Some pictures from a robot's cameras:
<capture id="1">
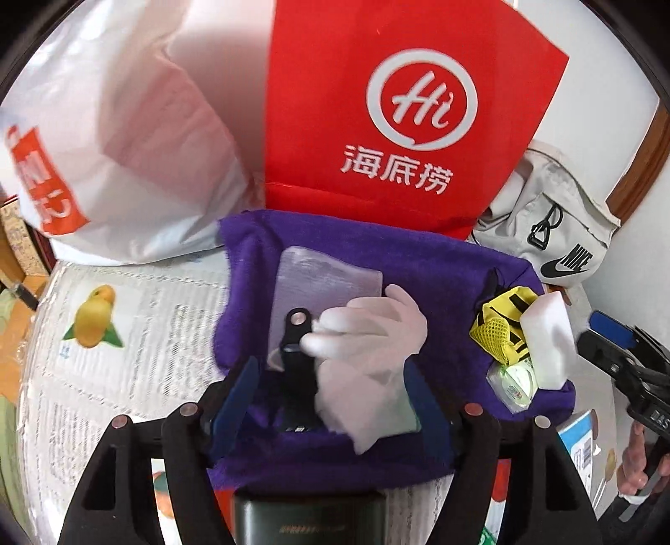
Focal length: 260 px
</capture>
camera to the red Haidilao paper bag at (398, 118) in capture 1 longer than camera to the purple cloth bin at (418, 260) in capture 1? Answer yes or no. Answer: no
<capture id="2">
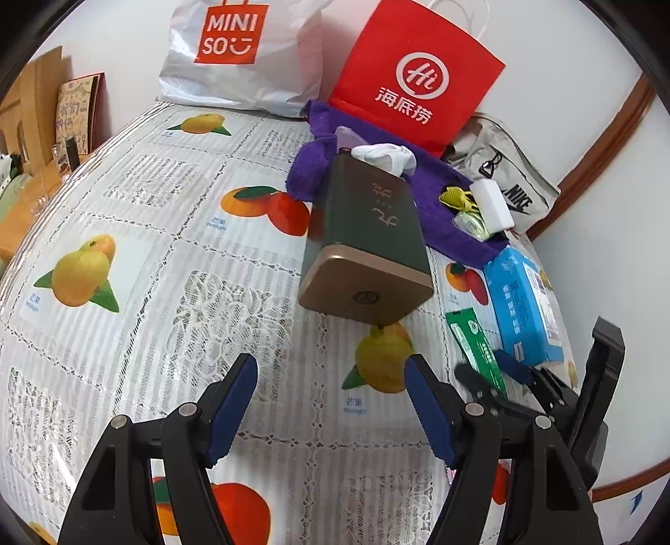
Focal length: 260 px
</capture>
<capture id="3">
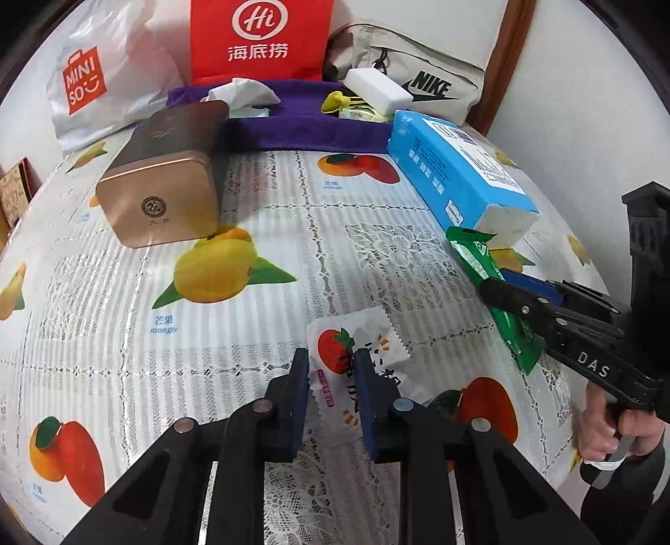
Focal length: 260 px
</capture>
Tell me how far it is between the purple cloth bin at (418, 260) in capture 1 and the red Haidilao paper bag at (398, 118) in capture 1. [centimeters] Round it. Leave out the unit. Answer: 14
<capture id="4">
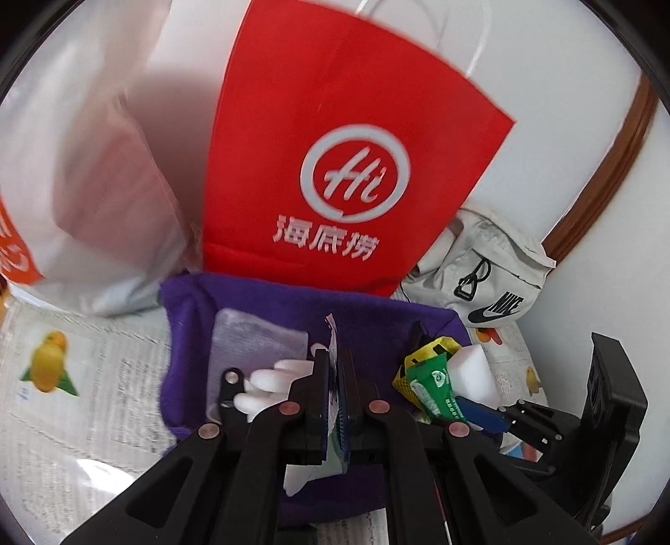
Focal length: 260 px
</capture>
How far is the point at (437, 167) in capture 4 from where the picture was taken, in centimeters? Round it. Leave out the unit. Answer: 18
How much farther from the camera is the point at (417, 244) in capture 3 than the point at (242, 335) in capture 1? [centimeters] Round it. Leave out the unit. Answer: 3
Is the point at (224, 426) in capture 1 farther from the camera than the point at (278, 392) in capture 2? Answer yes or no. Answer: no
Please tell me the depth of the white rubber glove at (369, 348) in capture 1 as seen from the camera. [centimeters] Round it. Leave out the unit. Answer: 16
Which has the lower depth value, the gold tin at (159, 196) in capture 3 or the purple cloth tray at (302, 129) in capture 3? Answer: gold tin
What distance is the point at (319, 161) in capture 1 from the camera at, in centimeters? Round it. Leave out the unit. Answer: 19
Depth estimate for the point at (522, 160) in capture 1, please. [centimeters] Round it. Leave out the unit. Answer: 20
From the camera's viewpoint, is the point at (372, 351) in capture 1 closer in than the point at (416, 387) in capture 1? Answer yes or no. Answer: no
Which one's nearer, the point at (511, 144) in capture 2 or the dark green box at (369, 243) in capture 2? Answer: dark green box at (369, 243) in capture 2
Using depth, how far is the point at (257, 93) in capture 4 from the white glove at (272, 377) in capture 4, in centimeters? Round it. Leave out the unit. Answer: 19
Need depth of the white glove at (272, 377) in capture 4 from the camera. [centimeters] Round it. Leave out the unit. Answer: 16
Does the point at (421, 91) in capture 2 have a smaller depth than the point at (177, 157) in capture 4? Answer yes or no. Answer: no
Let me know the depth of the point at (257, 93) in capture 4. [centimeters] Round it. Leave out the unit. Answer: 12
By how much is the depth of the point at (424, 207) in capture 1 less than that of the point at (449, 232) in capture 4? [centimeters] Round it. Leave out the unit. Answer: 7
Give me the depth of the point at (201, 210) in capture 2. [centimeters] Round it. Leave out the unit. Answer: 19
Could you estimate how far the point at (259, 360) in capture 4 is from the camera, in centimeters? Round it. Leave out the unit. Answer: 22
